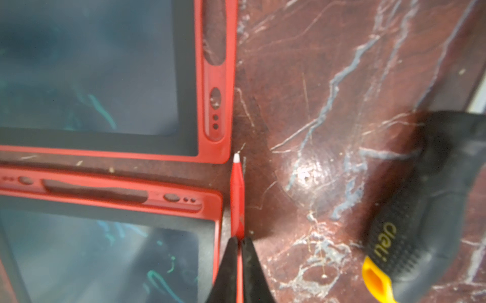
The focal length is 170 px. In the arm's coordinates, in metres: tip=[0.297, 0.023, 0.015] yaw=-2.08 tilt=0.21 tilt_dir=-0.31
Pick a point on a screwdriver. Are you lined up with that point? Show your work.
Screwdriver: pixel (416, 229)
Where the gripper would land: (239, 246)
Gap right in the image ≈ 0.073 m
Gap up in the image ≈ 0.026 m
Image right, in the arm's axes = (cos(yaw), sin(yaw)) = (cos(-2.08), sin(-2.08)) = (-0.487, -0.873)
Image up, in the arm's axes = (-sin(yaw), cos(yaw)) = (0.873, -0.487)
Move = gap right × image right + gap up × image up = 0.073 × (-0.487, -0.873) + 0.026 × (0.873, -0.487) = (-0.013, -0.076) m
New position = tip + move = (0.297, 0.023) + (-0.013, -0.076) = (0.284, -0.053) m
Length of the move = √((-0.013)² + (-0.076)²) = 0.077 m
Lined up (within 0.02 m)? 0.077 ≥ 0.02, so no
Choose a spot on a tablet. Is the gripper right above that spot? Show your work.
Tablet: pixel (110, 82)
Where the gripper would land: (239, 246)
Gap right in the image ≈ -0.057 m
Gap up in the image ≈ 0.080 m
Image right, in the arm's axes = (cos(yaw), sin(yaw)) = (cos(-2.08), sin(-2.08)) = (-0.487, -0.873)
Image up, in the arm's axes = (-sin(yaw), cos(yaw)) = (0.873, -0.487)
Move = gap right × image right + gap up × image up = -0.057 × (-0.487, -0.873) + 0.080 × (0.873, -0.487) = (0.098, 0.011) m
New position = tip + move = (0.297, 0.023) + (0.098, 0.011) = (0.395, 0.034) m
Length of the move = √(0.098² + 0.011²) = 0.099 m
Lined up (within 0.02 m)? 0.099 ≥ 0.02, so no
